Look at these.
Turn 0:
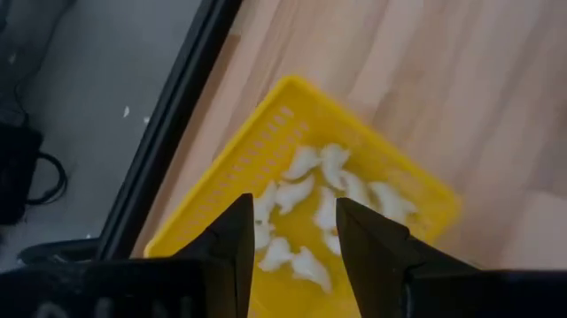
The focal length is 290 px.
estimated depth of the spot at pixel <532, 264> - 15.1 centimeters
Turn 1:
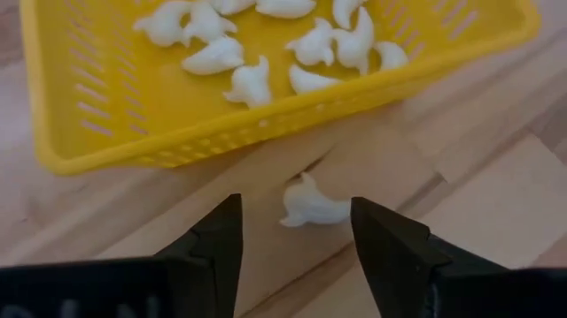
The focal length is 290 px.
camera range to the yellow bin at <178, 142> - 7.9 centimeters
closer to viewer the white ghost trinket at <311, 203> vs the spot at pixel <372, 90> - The spot at pixel <372, 90>
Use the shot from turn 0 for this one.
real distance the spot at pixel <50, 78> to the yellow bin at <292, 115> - 232.8 centimeters
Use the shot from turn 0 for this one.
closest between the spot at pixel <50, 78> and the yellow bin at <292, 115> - The yellow bin at <292, 115>
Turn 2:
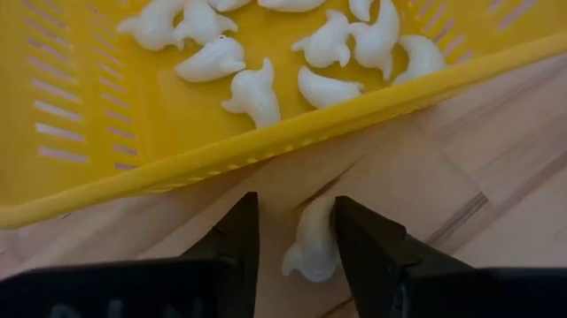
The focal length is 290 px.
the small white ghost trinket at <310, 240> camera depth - 9.7 centimeters
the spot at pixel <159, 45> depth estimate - 11.1 centimeters
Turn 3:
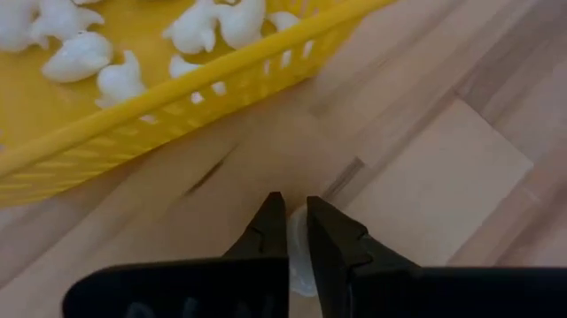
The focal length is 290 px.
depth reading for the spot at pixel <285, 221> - 8.2 centimeters
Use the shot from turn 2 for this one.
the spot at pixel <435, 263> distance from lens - 6.2 centimeters
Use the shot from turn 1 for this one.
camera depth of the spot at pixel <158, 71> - 13.7 centimeters
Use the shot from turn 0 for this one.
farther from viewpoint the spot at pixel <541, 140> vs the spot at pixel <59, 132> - The spot at pixel <59, 132>
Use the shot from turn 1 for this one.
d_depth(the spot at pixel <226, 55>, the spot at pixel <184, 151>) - 3.3 centimeters
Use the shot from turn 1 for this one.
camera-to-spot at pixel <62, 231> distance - 12.4 centimeters
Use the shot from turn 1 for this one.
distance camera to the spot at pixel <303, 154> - 13.4 centimeters
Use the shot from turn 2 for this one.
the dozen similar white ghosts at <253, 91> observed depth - 10.3 centimeters
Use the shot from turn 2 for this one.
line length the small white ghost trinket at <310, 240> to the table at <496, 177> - 6.9 centimeters
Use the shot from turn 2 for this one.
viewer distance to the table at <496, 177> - 10.0 centimeters
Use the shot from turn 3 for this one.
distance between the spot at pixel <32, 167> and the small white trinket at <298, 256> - 8.2 centimeters
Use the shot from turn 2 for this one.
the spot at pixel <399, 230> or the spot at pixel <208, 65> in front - The spot at pixel <399, 230>
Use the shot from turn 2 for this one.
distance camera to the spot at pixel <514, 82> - 10.7 centimeters
